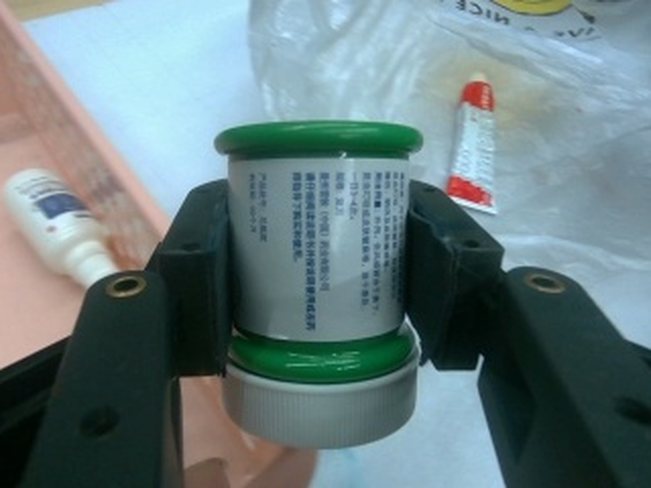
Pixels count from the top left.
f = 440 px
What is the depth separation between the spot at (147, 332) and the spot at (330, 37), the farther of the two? 292 mm
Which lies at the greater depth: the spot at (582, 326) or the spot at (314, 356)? the spot at (314, 356)
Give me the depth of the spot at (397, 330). 96 mm
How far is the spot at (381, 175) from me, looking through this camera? 87 mm
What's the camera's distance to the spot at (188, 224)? 85 mm
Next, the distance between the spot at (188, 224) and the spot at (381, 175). 39 mm
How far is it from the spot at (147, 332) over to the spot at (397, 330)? 53 mm
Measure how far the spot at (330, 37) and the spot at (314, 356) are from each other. 327 mm
